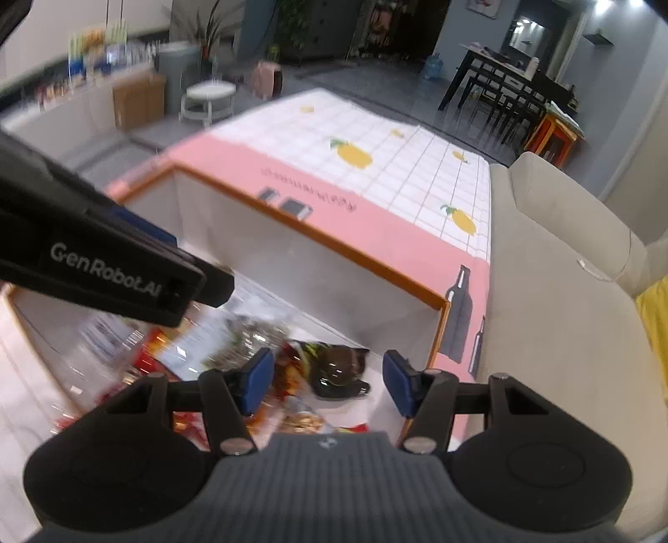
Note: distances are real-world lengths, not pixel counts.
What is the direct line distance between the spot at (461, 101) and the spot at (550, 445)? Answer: About 3856 millimetres.
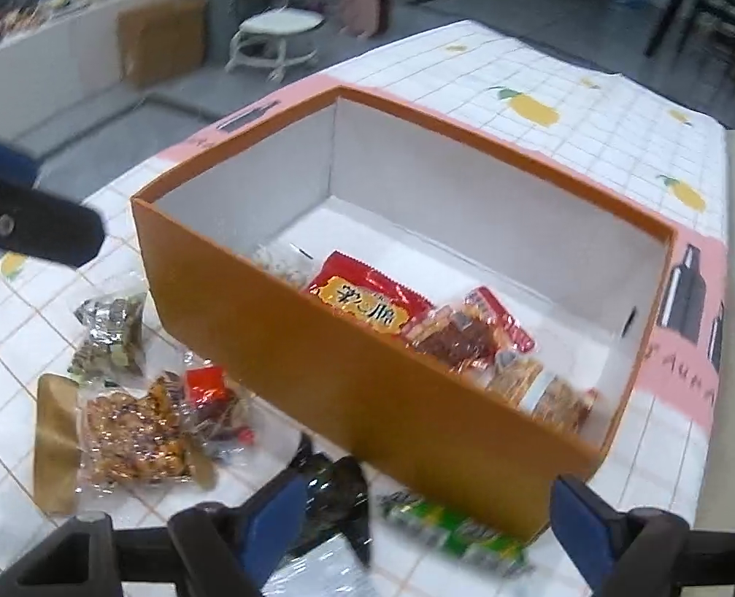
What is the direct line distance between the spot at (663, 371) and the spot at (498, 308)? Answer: About 146 millimetres.
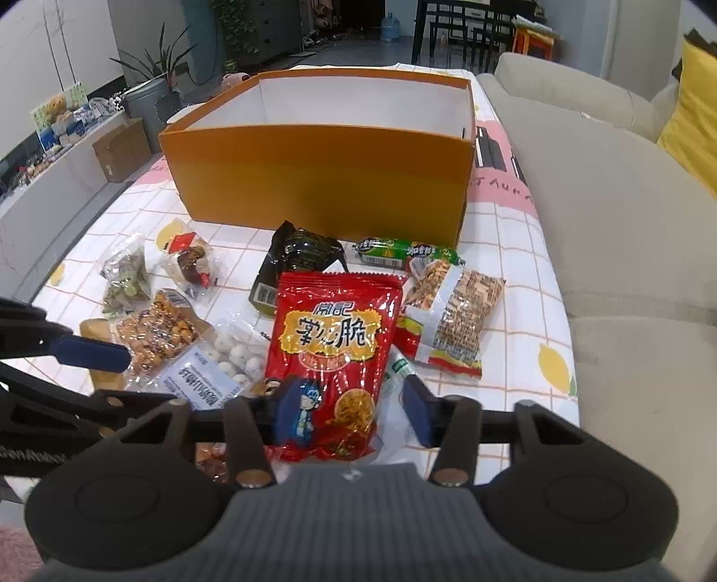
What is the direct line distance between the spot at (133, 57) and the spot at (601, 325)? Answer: About 2540 millimetres.
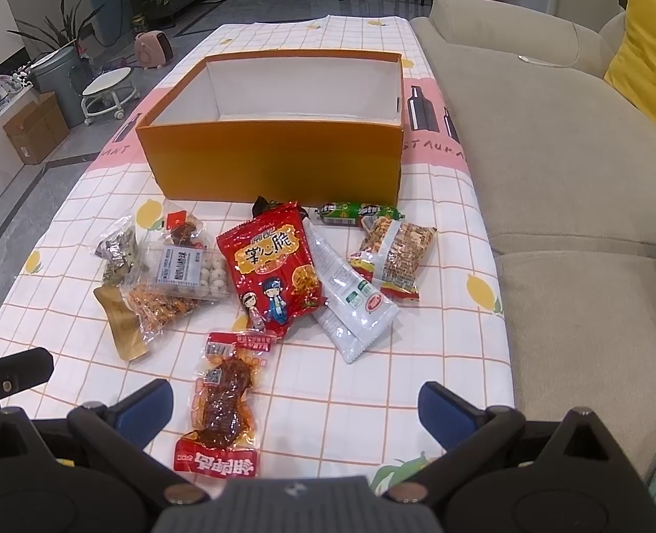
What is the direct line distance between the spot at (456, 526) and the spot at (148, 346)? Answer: About 337 millimetres.
